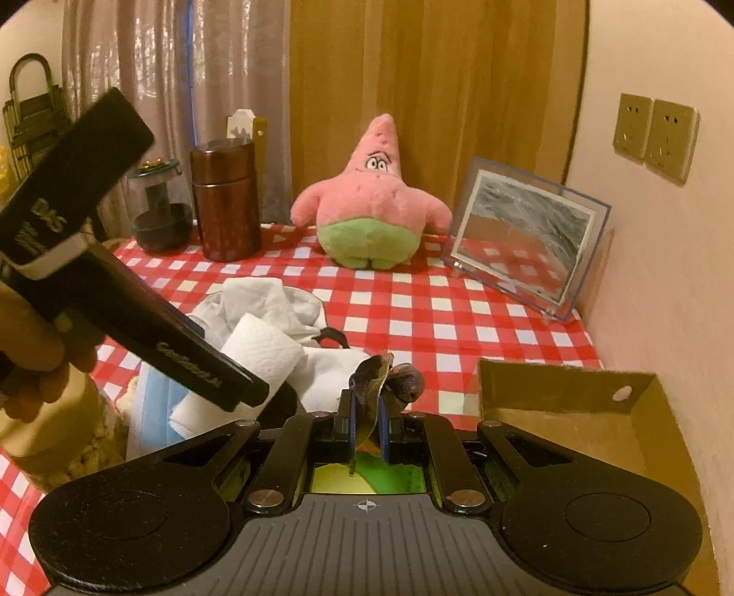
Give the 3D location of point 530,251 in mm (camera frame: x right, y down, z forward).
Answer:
(230, -91, 436)

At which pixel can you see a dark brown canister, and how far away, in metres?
[224,201], 0.482 metres

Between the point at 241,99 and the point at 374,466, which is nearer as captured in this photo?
the point at 374,466

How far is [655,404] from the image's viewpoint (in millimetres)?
251

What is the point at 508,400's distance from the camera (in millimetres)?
304

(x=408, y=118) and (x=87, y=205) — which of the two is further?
(x=408, y=118)

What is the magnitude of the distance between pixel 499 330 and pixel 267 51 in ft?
4.707

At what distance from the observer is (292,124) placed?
1.740ft

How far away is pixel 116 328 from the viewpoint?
106 millimetres

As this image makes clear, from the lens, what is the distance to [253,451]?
82 millimetres

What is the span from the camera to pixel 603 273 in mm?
400

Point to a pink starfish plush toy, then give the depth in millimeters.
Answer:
[371,201], 450 millimeters

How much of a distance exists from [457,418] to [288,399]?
0.160m

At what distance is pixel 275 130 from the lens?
1255 millimetres

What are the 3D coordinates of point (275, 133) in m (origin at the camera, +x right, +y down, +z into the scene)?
(-0.377, -0.759, 1.243)

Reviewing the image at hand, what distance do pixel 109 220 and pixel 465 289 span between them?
2206mm

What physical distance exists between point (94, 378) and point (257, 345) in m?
0.263

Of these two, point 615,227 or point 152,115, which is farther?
point 152,115

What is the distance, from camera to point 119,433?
0.612 ft
